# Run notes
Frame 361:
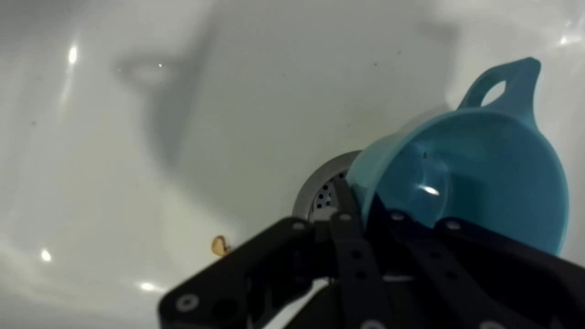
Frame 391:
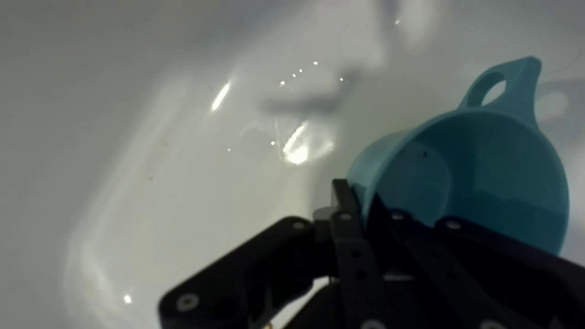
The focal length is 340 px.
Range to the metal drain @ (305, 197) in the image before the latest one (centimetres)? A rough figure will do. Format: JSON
{"answer_cm": 25}

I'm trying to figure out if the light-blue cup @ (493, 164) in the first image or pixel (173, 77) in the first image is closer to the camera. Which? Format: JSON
{"answer": "light-blue cup @ (493, 164) in the first image"}

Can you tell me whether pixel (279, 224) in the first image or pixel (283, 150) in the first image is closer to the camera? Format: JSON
{"answer": "pixel (279, 224) in the first image"}

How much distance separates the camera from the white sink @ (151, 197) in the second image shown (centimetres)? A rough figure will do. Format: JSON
{"answer_cm": 26}

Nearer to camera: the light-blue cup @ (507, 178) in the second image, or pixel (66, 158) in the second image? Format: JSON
{"answer": "light-blue cup @ (507, 178) in the second image"}

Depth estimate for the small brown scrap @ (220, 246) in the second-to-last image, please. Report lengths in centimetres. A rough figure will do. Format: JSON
{"answer_cm": 25}

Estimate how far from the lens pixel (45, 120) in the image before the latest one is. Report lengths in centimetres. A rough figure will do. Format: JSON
{"answer_cm": 21}

